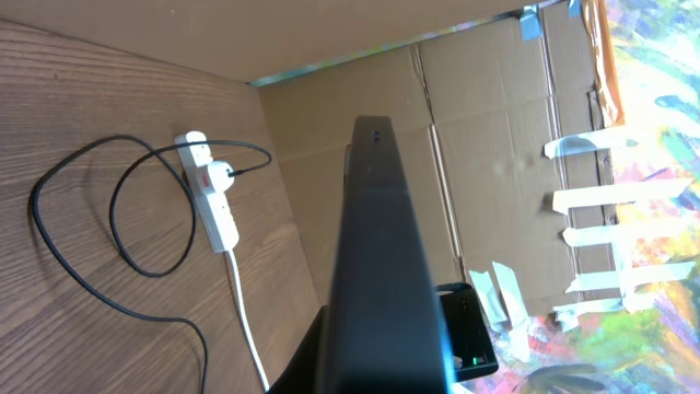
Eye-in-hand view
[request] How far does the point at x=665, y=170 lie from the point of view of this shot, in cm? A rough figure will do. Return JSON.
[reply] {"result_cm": 89}
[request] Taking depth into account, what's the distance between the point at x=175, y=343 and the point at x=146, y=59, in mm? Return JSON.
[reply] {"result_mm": 421}
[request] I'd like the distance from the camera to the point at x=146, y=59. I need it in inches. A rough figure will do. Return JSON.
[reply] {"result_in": 21}
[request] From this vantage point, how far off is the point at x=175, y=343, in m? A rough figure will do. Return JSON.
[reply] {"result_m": 0.47}
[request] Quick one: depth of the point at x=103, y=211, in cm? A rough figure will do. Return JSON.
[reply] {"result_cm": 41}
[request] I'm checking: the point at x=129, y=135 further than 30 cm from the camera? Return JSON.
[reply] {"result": true}
